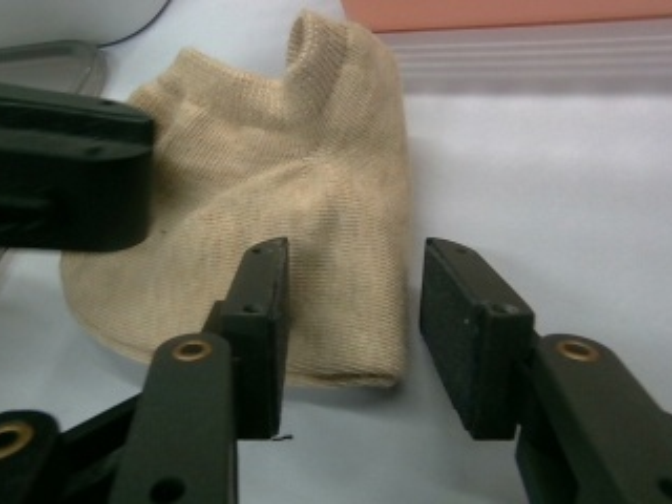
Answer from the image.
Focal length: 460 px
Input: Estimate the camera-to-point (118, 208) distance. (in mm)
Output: 90 millimeters
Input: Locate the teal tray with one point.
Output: can't see any teal tray
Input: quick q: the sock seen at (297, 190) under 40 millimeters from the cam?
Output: no
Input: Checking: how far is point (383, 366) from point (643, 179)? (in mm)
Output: 83 millimeters
